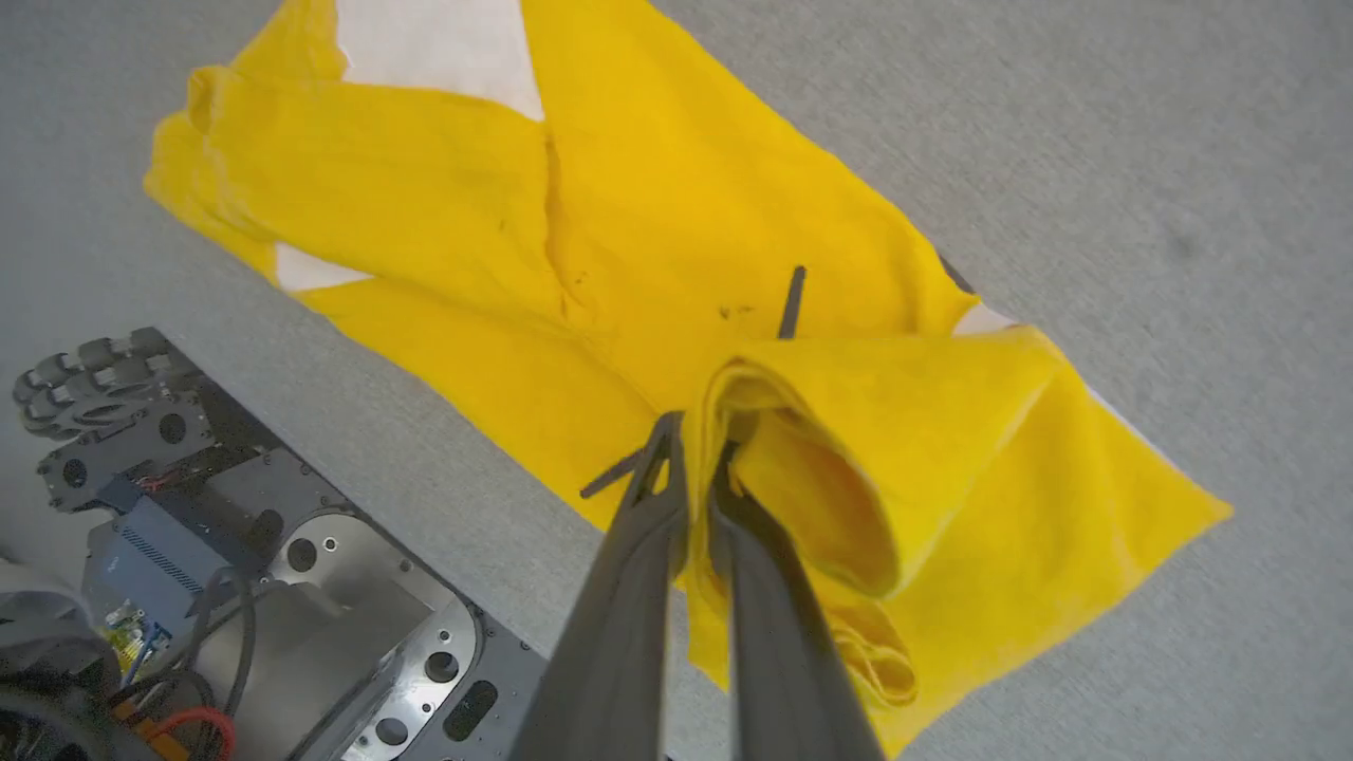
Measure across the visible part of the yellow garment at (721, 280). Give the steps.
Physical size ≈ 14.1 cm
Edge pixels: (546, 485), (830, 155)
Apparent size = √((830 − 546)² + (485 − 155)²) = 435 px
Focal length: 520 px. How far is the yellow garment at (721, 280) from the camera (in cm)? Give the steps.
Distance = focal length × physical size ÷ apparent size = 520 × 14.1 ÷ 435 = 16.9 cm
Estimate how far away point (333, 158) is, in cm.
16.4
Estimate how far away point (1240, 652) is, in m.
0.177
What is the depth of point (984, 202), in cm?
16.6
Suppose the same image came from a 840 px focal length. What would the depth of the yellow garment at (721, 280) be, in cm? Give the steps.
Distance = focal length × physical size ÷ apparent size = 840 × 14.1 ÷ 435 = 27.2 cm
